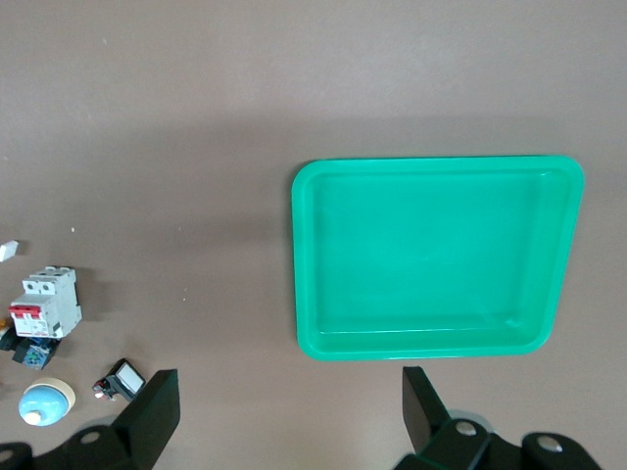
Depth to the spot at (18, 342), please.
about 48.3 cm

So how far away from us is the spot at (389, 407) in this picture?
about 56.0 cm

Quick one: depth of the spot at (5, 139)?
about 42.1 cm

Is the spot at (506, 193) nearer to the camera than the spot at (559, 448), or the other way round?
the spot at (559, 448)

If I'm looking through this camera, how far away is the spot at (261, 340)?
about 51.6 cm

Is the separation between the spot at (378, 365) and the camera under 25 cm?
no

